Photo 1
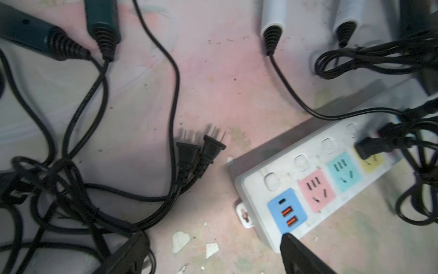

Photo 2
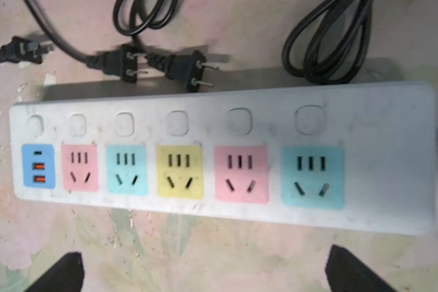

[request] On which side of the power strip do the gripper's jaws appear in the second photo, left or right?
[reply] left
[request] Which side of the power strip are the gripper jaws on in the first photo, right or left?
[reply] left
